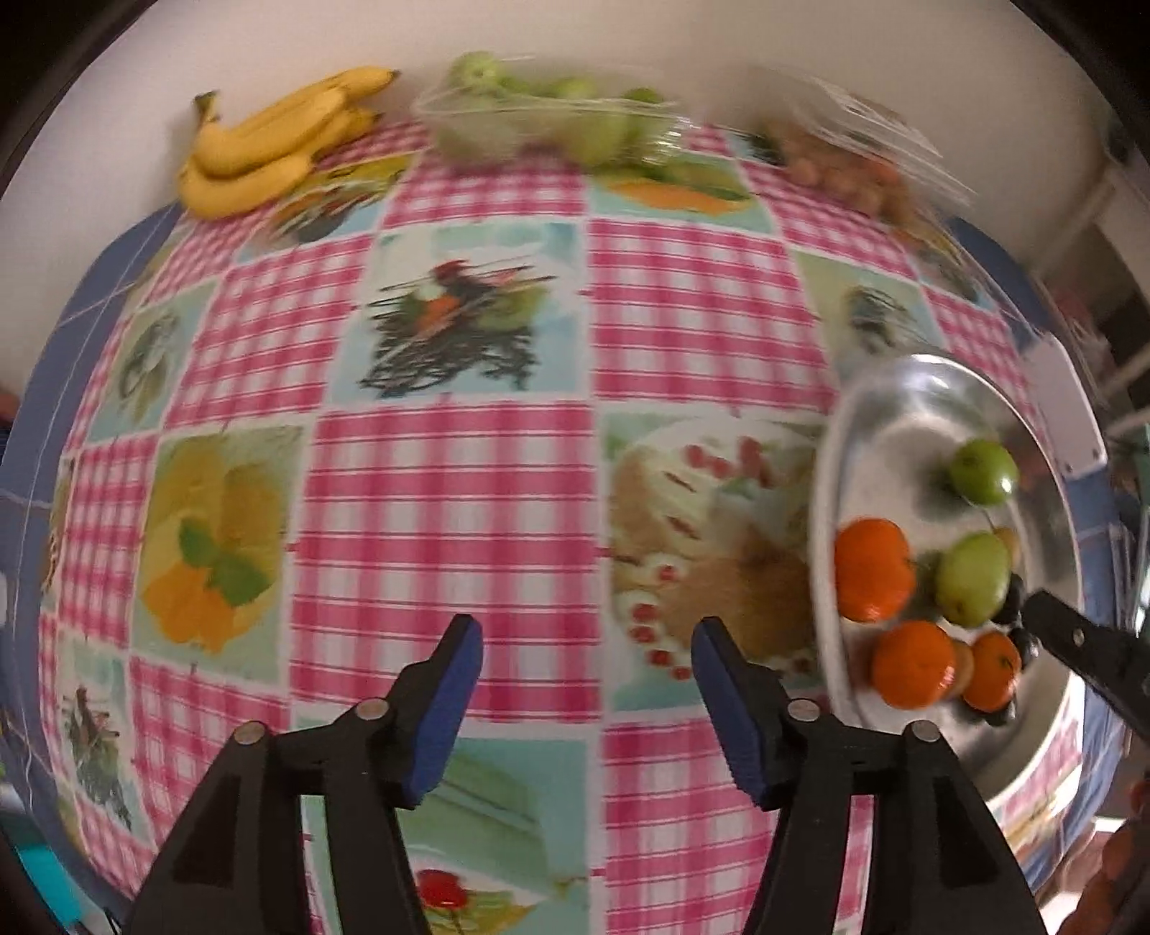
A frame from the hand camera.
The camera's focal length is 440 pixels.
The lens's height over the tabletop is 154 mm.
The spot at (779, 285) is 0 mm above the tabletop.
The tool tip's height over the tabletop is 19 mm.
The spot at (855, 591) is 26 mm above the tabletop.
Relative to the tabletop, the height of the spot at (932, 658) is 30 mm.
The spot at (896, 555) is 34 mm above the tabletop.
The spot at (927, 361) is 31 mm above the tabletop.
